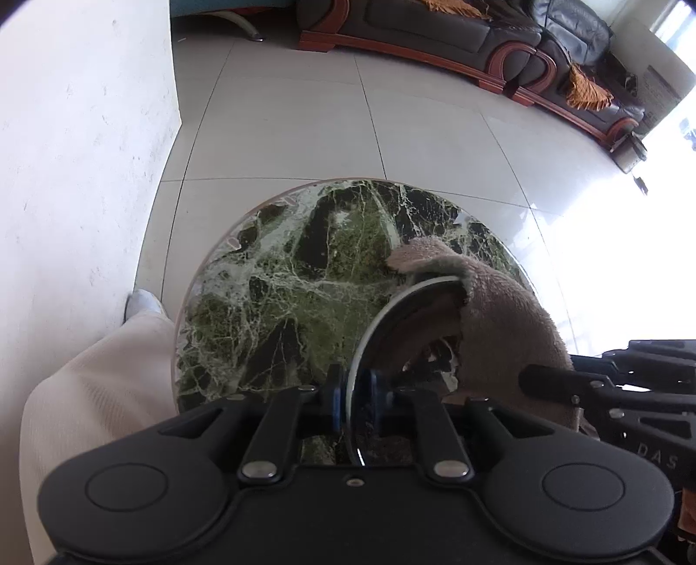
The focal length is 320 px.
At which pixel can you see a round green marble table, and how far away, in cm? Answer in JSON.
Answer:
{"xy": [277, 305], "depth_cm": 20.5}

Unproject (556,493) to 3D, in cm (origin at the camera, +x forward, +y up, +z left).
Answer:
(4.6, -3.8, -3.9)

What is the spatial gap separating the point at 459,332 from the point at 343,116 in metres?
1.167

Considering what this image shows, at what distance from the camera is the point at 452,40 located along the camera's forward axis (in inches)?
48.32

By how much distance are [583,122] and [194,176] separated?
244.9cm

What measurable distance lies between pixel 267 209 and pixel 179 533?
222mm

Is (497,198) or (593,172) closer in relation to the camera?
(497,198)

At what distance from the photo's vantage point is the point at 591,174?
4.966ft

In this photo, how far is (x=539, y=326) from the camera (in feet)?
0.498

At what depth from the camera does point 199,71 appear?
103.2 cm

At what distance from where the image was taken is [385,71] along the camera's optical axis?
1311mm

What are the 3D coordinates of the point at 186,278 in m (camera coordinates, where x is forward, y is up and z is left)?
(0.715, 0.049, 0.416)

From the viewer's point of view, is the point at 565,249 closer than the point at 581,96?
Yes

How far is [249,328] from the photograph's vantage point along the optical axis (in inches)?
7.65

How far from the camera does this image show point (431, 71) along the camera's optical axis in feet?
4.700

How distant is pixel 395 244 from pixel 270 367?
130 millimetres

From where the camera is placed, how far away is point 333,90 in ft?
3.761

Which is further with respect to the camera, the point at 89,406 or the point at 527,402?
the point at 89,406
